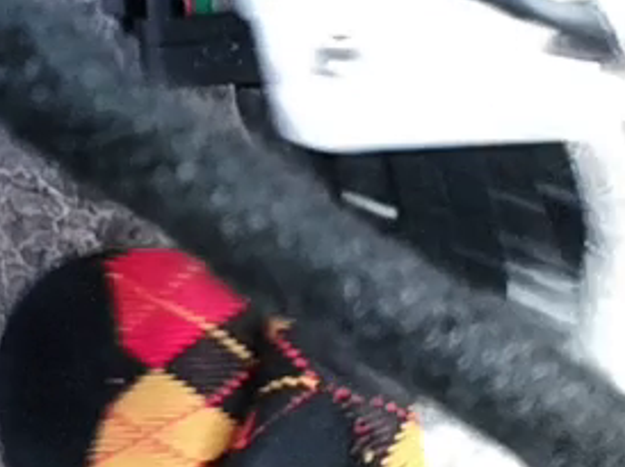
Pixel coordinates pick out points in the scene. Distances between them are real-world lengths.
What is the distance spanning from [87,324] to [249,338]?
0.044 metres

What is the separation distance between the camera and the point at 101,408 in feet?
0.650

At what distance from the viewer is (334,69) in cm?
8.6

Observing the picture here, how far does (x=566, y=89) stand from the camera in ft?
0.279

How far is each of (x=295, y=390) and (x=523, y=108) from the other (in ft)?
0.405

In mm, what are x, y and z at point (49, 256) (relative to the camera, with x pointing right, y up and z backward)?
(-77, -7, -221)

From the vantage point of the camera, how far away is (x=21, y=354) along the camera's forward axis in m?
0.202

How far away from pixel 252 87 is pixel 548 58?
0.068 meters

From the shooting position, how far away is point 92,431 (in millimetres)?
197

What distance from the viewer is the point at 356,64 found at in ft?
0.283

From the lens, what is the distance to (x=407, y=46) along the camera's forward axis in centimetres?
8.8

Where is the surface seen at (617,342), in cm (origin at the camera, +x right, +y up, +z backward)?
(9.4, -3.4, -22.9)

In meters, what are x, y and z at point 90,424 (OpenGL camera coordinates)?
(-0.058, -0.051, -0.197)

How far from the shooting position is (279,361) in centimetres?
19.9

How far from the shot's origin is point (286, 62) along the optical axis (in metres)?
0.086
